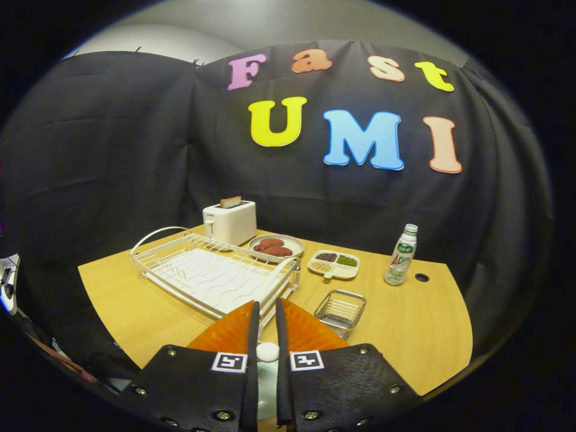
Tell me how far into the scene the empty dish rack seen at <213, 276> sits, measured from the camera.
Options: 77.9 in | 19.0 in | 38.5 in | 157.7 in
19.0 in
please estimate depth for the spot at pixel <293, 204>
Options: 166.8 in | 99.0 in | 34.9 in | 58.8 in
34.9 in
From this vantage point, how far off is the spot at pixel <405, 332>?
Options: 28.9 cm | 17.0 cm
28.9 cm
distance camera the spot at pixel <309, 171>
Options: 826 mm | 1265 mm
826 mm
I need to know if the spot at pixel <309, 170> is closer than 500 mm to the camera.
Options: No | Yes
No
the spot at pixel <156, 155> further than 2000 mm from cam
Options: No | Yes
No
